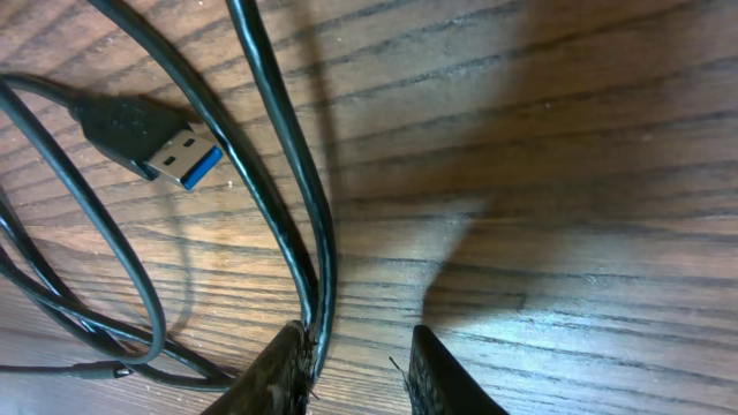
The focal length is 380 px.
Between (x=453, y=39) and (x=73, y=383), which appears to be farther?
(x=73, y=383)

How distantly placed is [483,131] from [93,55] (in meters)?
0.101

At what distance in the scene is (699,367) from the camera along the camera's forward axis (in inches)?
3.09

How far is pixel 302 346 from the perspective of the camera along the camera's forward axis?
8.1 centimetres

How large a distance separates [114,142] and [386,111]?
2.70 inches

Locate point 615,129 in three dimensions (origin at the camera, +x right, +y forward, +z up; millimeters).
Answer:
(43, 64, 13)

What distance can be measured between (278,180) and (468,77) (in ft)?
0.171

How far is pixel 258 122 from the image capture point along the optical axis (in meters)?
0.089

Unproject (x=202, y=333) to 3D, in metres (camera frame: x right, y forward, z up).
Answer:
(-0.063, 0.144, -0.050)

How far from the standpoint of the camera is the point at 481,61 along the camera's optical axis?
0.066 meters

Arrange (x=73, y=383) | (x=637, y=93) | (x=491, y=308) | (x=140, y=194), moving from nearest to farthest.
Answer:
(x=637, y=93)
(x=491, y=308)
(x=140, y=194)
(x=73, y=383)

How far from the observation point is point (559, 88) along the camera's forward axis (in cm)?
6.4

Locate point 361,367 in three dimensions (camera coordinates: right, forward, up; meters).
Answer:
(-0.001, 0.119, -0.052)

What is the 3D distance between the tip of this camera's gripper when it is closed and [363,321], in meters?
0.014

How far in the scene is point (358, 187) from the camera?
0.088m

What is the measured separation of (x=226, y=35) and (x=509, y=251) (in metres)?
0.078

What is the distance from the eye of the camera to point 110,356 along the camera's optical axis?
17.0 cm

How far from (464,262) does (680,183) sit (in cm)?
4.3

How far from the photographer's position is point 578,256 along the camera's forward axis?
0.077 meters

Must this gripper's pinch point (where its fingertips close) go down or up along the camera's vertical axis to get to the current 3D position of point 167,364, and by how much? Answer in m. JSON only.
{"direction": "down", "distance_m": 0.037}

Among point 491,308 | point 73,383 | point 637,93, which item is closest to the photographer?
point 637,93

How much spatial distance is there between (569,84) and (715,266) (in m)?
0.044

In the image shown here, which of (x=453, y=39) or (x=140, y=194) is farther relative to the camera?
(x=140, y=194)

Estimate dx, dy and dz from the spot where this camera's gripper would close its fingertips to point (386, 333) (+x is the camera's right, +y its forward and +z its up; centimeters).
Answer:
(0.6, 1.3, -0.2)

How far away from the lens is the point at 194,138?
9.2 cm

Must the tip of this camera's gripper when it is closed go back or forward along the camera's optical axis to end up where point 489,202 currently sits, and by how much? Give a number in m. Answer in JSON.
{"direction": "back", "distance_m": 0.017}
